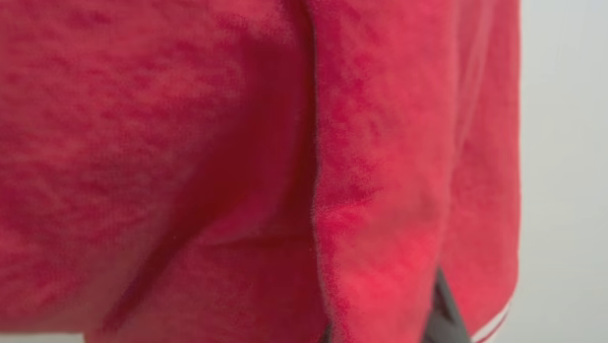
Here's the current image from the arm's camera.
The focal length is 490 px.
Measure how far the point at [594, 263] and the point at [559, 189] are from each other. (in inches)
4.0
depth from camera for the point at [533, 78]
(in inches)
21.0
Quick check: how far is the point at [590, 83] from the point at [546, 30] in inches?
3.1
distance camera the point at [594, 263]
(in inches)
20.7
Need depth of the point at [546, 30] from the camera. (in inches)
20.3
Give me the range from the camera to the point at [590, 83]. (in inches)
19.6
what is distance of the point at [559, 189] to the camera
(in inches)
21.2
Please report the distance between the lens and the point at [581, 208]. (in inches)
20.7
